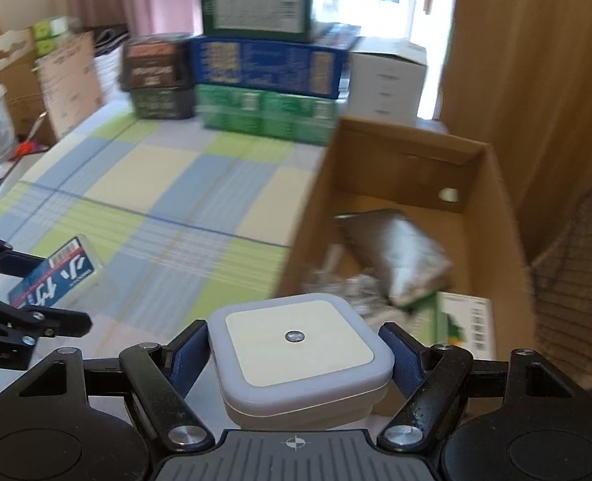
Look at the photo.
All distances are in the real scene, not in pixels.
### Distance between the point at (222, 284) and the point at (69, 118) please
Approximately 131.0 cm

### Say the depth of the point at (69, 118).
Approximately 127.9 cm

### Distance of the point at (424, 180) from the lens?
Approximately 53.7 cm

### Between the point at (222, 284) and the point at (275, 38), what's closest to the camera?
The point at (222, 284)

